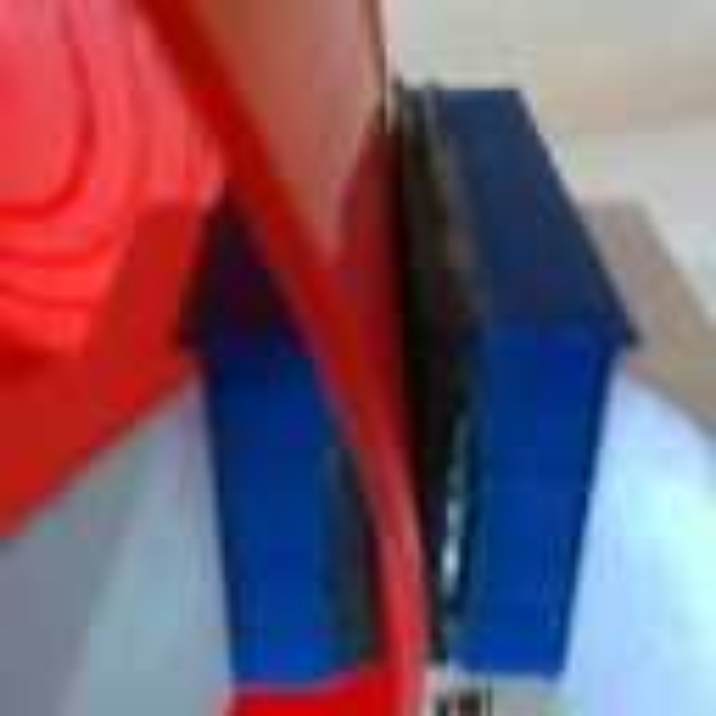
**What's the z-distance of the spot at pixel (578, 103) from the camera?**
31.8cm.

**How much is the distance from the spot at pixel (578, 103) to the spot at pixel (455, 47)?**
6.4cm.

**When you look at this photo, can you tell me which of the two, the spot at pixel (674, 187) or the spot at pixel (567, 41), is positioned farther away from the camera that took it?**
The spot at pixel (674, 187).

